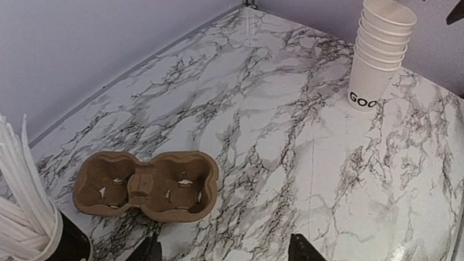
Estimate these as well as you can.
Between the brown pulp cup carrier located at (x=173, y=187) and the paper cup located at (x=370, y=80), the closer to the fingers is the brown pulp cup carrier.
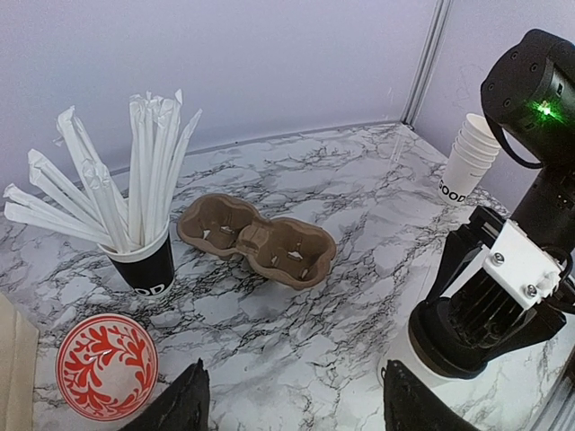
Between the red-patterned bowl located at (x=106, y=364) and the brown pulp cup carrier located at (x=290, y=251), the closer to the fingers is the red-patterned bowl.
